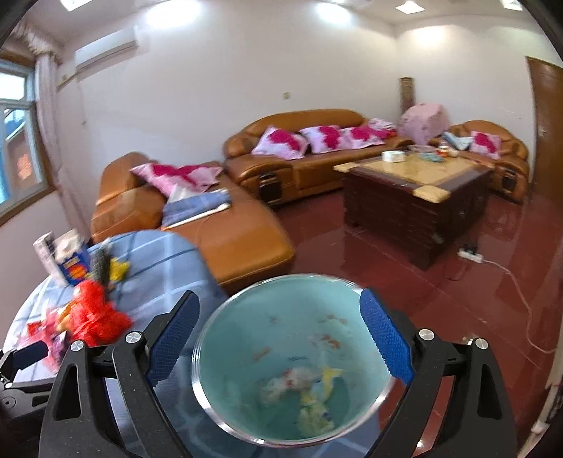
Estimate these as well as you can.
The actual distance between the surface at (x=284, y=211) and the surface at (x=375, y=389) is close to 182.6 centimetres.
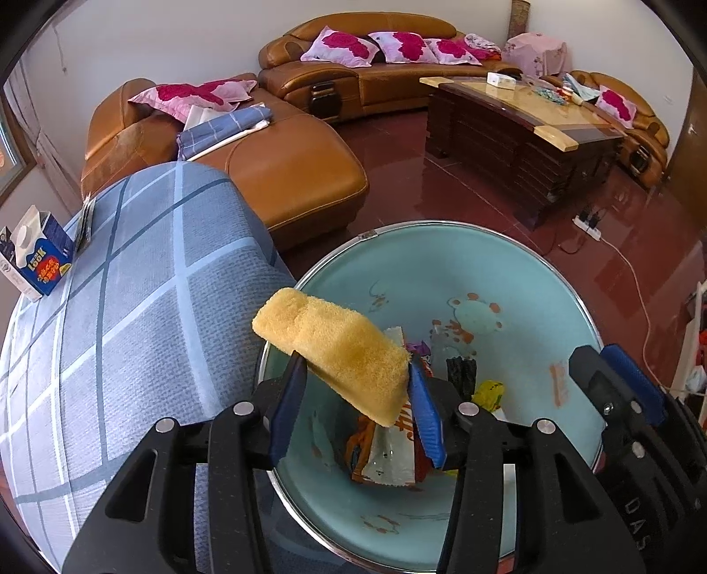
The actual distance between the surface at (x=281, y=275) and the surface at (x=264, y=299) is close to 2.6 centimetres.
